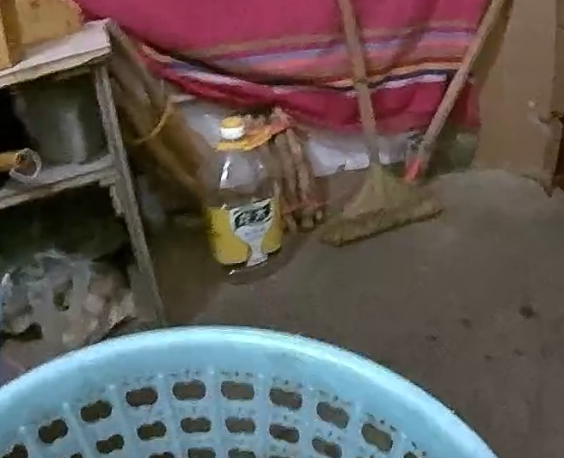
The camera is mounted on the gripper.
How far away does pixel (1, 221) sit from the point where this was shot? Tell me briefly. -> The distance between the lens and pixel (1, 221) is 91.5 centimeters.
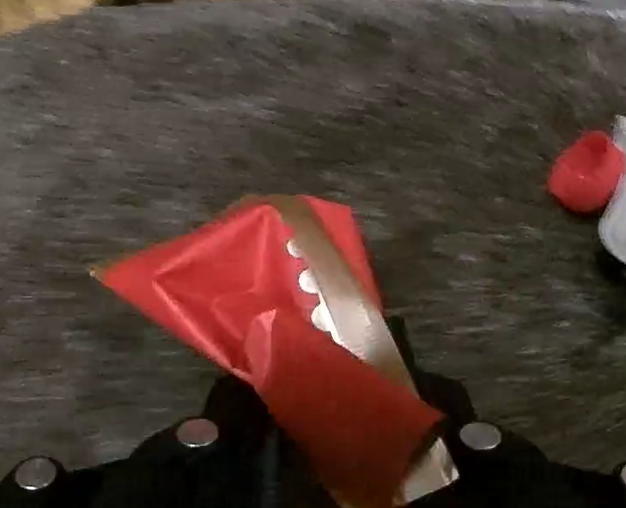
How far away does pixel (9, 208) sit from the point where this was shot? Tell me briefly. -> The distance between the lens and pixel (9, 208) is 18.9 centimeters.
